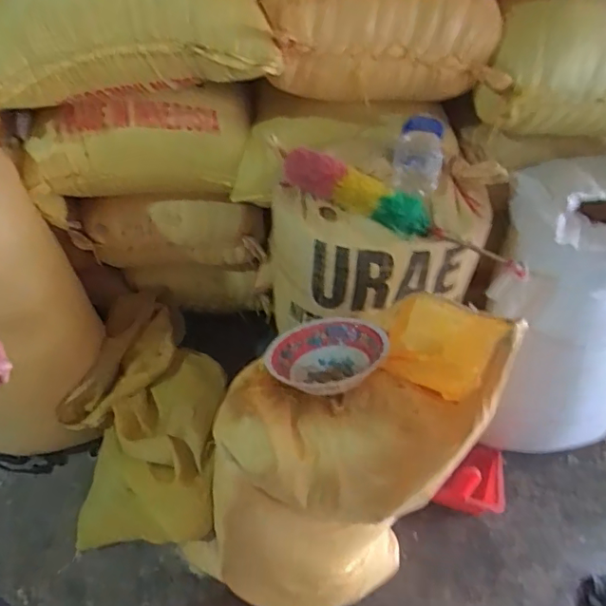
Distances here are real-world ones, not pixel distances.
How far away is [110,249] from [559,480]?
4.367 feet

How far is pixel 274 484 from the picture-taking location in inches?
34.82

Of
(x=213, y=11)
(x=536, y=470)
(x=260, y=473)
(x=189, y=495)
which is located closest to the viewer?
(x=213, y=11)

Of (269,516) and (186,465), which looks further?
(186,465)

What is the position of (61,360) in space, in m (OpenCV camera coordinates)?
(-0.531, 0.126, 1.158)

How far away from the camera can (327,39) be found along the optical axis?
34.48 inches

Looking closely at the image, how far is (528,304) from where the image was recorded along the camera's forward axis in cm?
107.2

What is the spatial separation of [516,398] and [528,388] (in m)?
0.04

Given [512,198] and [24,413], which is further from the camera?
[24,413]

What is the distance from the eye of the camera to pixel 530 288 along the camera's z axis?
1070 mm

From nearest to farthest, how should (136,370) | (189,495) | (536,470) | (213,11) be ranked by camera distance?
(213,11) < (189,495) < (136,370) < (536,470)

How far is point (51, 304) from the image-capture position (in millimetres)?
1062

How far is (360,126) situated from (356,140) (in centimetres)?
2.6

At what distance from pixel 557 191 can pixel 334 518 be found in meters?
0.72

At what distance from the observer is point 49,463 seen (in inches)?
55.06

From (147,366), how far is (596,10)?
113.9cm

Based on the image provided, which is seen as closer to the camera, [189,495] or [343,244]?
[343,244]

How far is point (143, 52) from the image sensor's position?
2.780 feet

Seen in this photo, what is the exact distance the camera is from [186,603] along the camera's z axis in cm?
120.6

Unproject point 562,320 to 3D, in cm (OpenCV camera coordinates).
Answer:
(51.0, 3.5, 103.0)

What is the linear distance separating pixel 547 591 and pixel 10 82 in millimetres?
1540

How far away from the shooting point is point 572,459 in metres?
1.45

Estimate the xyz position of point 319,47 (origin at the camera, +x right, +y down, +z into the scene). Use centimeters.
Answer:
(2.8, -42.8, 89.1)
